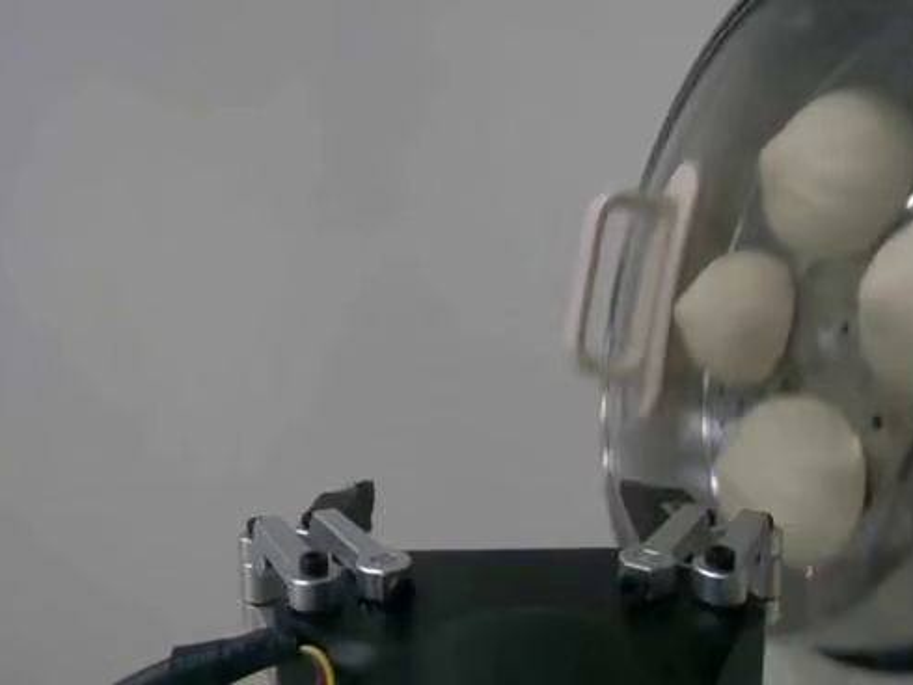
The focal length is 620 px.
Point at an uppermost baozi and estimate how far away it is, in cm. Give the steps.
Pixel: (839, 162)
Endpoints: (790, 120), (891, 222)
Apparent size = sqrt((891 - 790)^2 + (222 - 120)^2) = 144 px
True size: about 6.3 cm
Distance = focal length * true size / apparent size = 620 * 6.3 / 144 = 27.1 cm
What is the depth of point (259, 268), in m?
0.599
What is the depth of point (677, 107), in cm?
35.9
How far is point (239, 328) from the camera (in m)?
0.602
